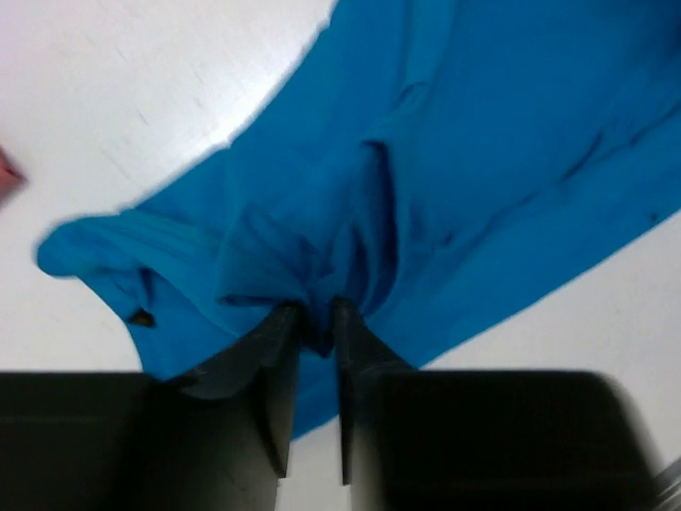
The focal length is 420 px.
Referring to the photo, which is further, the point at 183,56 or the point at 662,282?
the point at 662,282

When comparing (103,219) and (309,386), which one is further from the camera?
(309,386)

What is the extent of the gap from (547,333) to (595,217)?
0.286ft

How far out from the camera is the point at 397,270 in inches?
10.12

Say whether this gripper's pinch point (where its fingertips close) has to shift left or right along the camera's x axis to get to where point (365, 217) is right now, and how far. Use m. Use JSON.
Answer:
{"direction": "right", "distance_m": 0.025}

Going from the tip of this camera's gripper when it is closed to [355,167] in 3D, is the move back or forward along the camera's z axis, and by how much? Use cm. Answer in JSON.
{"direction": "forward", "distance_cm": 10.4}

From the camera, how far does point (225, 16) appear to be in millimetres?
253

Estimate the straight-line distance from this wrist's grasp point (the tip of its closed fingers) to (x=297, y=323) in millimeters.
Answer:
20

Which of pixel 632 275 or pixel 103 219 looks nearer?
pixel 103 219

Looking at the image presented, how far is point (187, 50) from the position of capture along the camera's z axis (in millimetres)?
254

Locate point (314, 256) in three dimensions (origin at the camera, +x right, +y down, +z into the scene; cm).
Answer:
(-1.0, -0.2, 23.4)

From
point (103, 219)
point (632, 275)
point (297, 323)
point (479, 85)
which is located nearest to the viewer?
point (297, 323)

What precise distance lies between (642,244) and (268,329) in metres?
0.30

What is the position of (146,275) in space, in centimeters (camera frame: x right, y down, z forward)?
(-11.7, 1.0, 26.1)

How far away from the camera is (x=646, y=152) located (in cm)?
27.2

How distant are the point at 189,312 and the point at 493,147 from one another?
22.4cm

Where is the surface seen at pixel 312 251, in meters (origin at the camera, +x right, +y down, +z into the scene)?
(-0.011, -0.004, 0.236)

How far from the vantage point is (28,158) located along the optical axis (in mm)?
256

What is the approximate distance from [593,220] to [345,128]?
17.6cm

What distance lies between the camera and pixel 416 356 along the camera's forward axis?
279 millimetres

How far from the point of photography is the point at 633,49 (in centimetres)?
27.1

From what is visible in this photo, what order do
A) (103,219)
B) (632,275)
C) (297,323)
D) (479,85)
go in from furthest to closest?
(632,275), (479,85), (103,219), (297,323)

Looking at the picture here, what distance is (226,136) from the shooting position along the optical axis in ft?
0.86

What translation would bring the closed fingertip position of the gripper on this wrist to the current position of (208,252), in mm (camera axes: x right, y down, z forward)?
(-66, -21, 89)

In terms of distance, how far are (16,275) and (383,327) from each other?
9.40 inches

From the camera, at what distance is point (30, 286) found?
267 mm

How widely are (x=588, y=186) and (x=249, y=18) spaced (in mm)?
240
